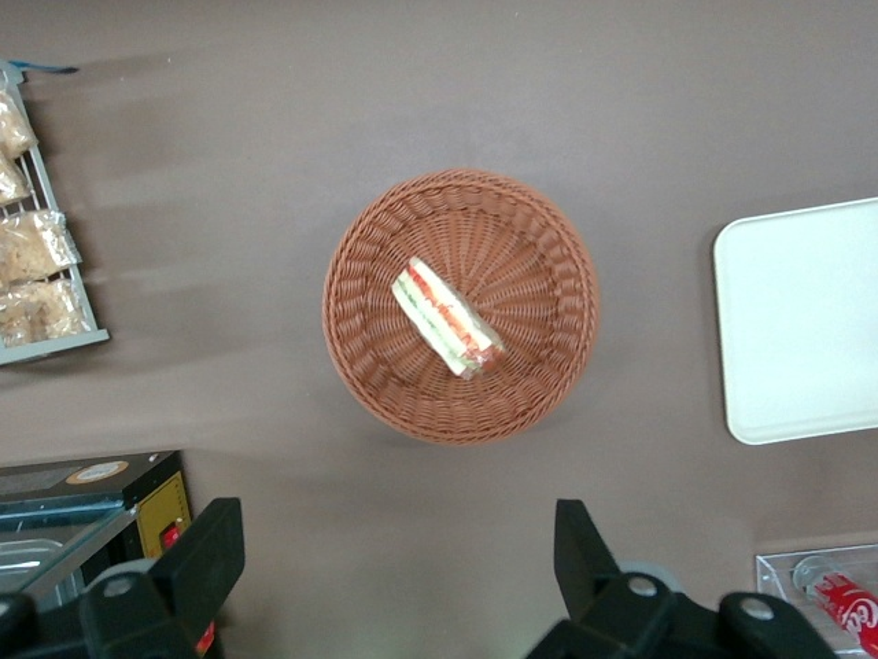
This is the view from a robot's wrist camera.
| Vertical direction from the gripper's centerline to the sandwich at 445,317 in wrist view | up |
| forward distance from the gripper tips along the gripper's pointing direction to the sandwich at 445,317 (centimeters) | 36.7 |
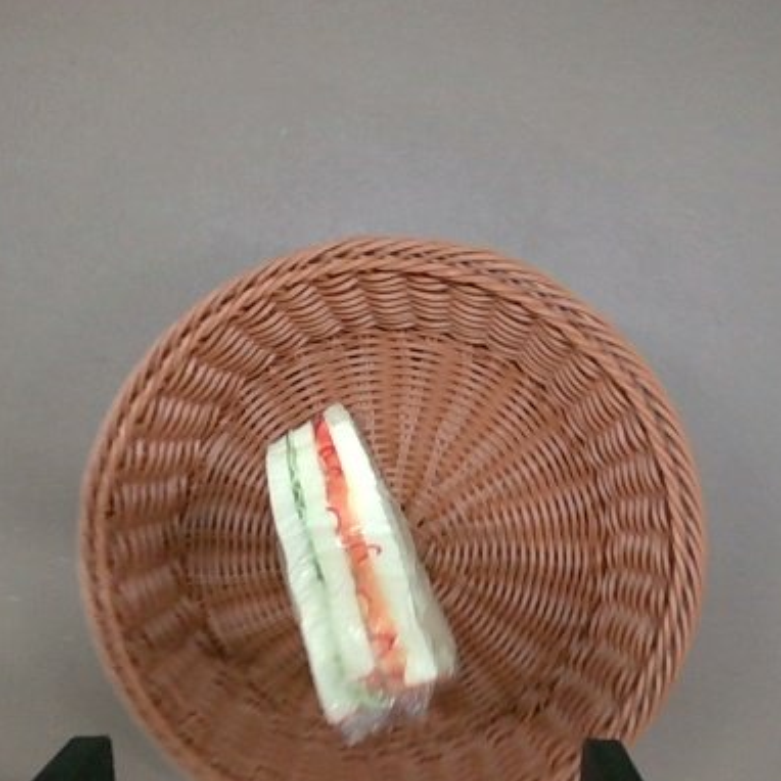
| Vertical direction from the gripper's centerline to the basket at 571,467 in wrist view | up |
| forward distance from the gripper tips along the gripper's pointing direction to the sandwich at 350,575 (centimeters) | 16.2 |
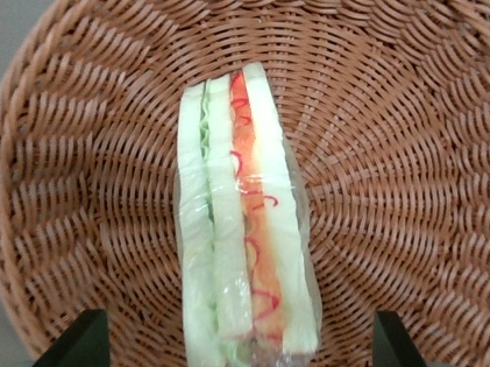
| Vertical direction from the gripper's centerline to the sandwich at 245,226 in wrist view | up |
| forward distance from the gripper tips along the gripper's pointing direction to the sandwich at 245,226 (centimeters) | 1.7 |
